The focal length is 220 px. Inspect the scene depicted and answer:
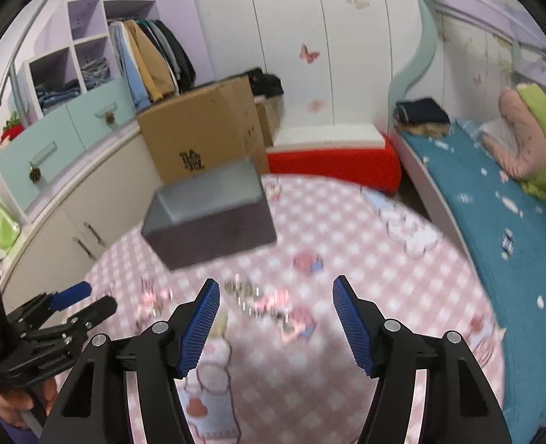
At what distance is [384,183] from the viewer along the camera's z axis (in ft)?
3.974

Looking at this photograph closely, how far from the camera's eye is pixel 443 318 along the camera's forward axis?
147mm

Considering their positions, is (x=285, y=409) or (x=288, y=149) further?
(x=288, y=149)

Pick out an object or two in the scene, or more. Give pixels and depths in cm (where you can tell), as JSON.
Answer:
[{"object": "cardboard carton", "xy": [201, 132], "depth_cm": 79.1}, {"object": "teal sheet", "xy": [494, 212]}, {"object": "box", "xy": [208, 219], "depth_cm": 21.7}]

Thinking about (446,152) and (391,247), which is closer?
(391,247)

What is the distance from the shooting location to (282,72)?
118.5 centimetres

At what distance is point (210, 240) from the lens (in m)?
0.234

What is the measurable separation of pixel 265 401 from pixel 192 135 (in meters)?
0.885

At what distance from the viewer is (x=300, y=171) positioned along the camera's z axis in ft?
4.121

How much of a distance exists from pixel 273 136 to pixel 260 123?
5.60 inches

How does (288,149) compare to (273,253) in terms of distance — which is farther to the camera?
(288,149)

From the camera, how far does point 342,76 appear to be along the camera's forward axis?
3.733 feet

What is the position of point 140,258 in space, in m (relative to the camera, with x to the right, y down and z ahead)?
(-0.197, 0.052, 0.286)

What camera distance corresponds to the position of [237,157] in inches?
33.98

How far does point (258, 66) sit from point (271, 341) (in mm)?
1482

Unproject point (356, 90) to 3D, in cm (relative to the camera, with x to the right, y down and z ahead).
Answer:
(52.8, -84.2, 118.0)

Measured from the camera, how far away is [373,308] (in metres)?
0.084

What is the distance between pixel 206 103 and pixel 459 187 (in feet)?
3.367
